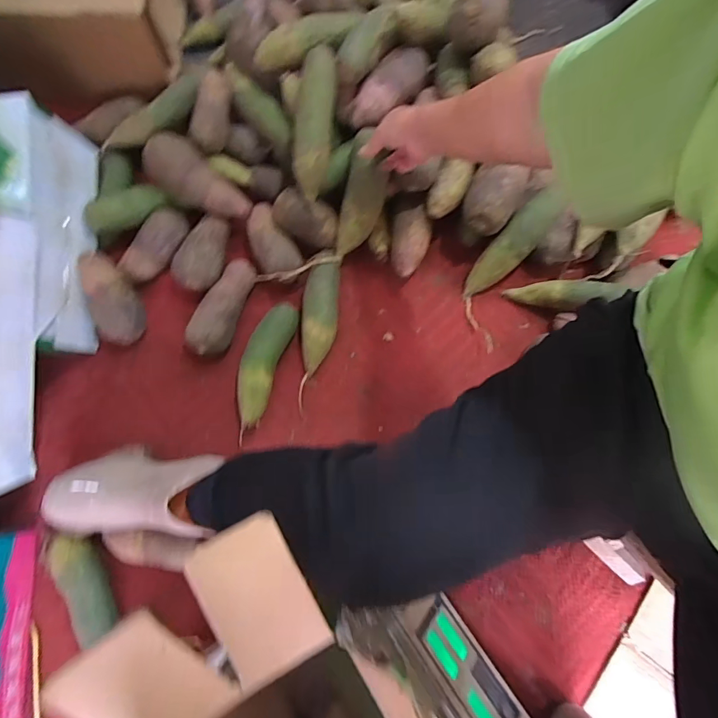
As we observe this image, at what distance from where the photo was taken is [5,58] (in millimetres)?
724

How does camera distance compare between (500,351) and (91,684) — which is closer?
(91,684)

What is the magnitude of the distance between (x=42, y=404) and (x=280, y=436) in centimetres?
37.4

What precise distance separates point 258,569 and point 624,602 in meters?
0.62

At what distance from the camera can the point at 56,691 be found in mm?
213

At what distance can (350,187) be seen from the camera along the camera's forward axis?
66.8cm

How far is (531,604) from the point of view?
606 mm

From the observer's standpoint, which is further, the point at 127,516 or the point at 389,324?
the point at 389,324

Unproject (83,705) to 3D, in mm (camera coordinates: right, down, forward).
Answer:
(-146, 183, 218)

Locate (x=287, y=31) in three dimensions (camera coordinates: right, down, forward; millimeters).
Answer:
(-110, -509, 640)

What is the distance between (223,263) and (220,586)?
52.3 cm

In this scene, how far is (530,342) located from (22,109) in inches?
32.58

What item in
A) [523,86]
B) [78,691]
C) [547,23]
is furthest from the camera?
[547,23]

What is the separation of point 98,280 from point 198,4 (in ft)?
2.11

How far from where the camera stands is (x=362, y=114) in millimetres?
632

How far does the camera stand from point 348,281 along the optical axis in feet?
2.43

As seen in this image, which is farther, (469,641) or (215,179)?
(215,179)

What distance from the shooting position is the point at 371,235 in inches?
28.26

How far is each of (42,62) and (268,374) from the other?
0.70m

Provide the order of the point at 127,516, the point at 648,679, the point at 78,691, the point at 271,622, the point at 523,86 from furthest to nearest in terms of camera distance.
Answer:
the point at 648,679
the point at 127,516
the point at 523,86
the point at 271,622
the point at 78,691

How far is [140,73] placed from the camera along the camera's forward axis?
77.3 centimetres

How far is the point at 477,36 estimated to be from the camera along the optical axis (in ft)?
1.93

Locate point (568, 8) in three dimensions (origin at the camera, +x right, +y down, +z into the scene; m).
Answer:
(0.451, -0.756, 0.889)
